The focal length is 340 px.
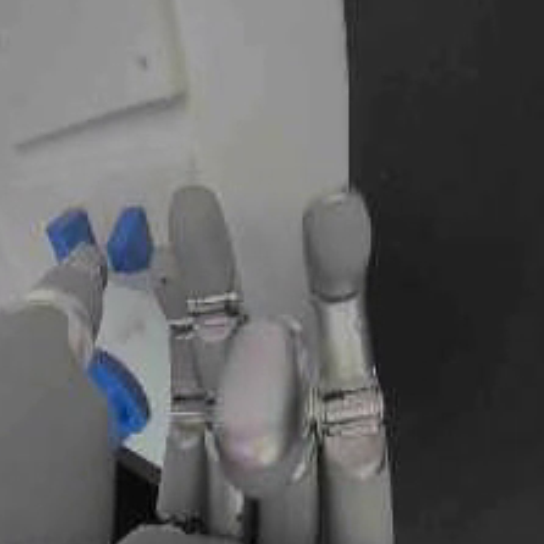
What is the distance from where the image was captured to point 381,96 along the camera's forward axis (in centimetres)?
9.9

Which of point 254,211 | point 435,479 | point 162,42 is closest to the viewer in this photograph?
point 162,42

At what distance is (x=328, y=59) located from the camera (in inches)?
3.82

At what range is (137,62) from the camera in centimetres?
9.9

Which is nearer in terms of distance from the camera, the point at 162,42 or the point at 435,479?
the point at 162,42

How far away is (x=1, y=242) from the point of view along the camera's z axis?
177 mm

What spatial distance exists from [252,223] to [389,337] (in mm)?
65

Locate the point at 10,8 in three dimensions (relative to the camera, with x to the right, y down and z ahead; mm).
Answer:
(-98, -98, 96)

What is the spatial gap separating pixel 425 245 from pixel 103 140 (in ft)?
0.42

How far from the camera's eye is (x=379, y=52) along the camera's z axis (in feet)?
0.31

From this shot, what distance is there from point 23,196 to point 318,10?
0.544 ft

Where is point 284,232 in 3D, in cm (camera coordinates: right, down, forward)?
(0.5, -1.1, 12.3)

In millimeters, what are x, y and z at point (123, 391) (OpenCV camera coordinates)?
(-90, 59, 182)

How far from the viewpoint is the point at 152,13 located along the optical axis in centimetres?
9.2

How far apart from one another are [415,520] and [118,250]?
198mm

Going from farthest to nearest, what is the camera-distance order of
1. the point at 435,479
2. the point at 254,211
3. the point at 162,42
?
the point at 435,479 → the point at 254,211 → the point at 162,42

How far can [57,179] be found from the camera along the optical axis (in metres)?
0.13

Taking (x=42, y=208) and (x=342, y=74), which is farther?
(x=42, y=208)

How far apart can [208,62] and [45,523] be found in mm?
112

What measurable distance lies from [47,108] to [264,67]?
0.09 metres

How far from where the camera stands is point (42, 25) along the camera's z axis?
0.10 m

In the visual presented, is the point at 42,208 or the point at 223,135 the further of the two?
the point at 42,208

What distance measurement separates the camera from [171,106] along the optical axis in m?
0.11
